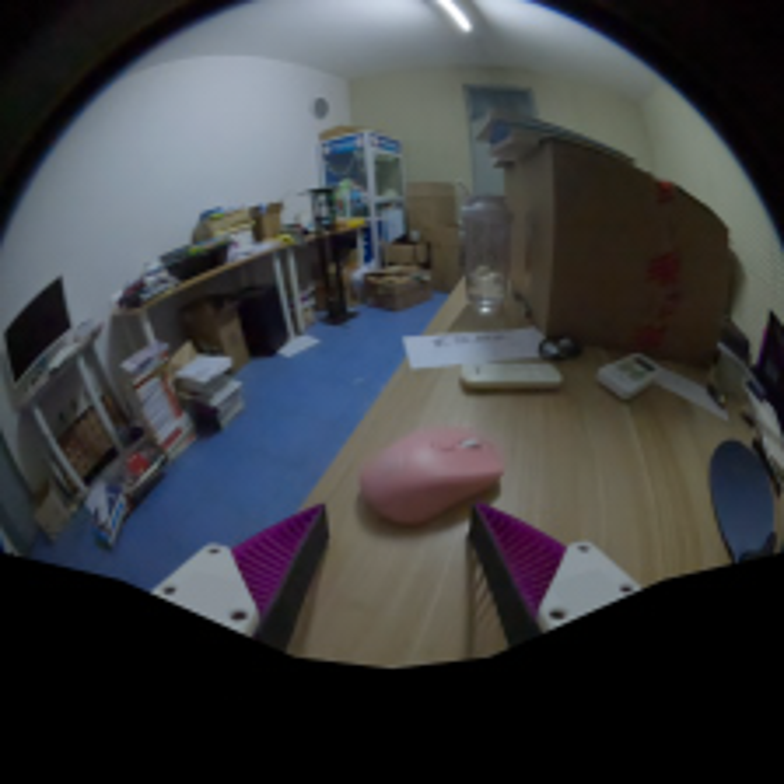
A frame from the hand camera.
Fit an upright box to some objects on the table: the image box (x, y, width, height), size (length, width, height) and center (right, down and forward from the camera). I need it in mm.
1. pink computer mouse: [360, 427, 144, 98], [103, 54, 34], [31, 61, 218] mm

